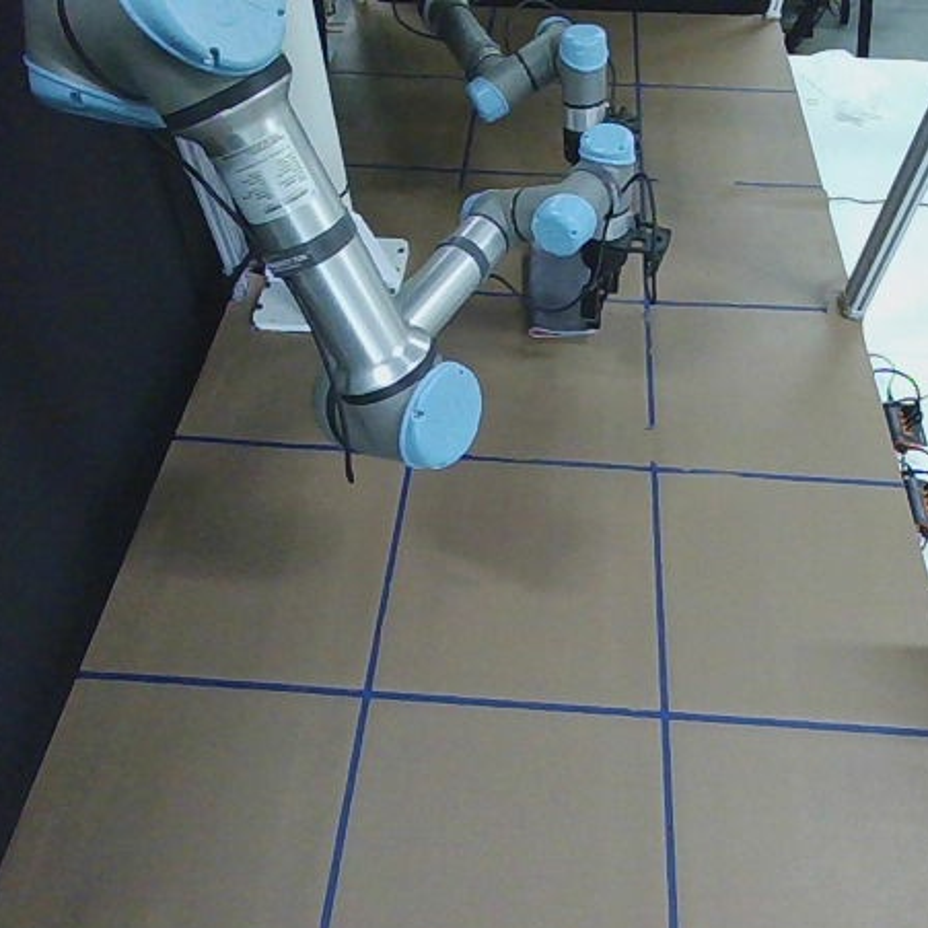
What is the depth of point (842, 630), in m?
1.077
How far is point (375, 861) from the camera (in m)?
0.910
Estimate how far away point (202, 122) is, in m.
0.598
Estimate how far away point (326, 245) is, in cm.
68.7
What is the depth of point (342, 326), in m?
0.736
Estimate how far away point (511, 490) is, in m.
1.218
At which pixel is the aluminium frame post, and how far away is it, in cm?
(912, 198), 121.3 cm
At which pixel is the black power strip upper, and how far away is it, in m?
(904, 416), 1.380 m
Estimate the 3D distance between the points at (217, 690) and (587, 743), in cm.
50.2
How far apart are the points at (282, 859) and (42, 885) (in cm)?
27.9
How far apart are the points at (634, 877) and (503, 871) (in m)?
0.156
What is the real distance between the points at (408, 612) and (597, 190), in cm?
63.8
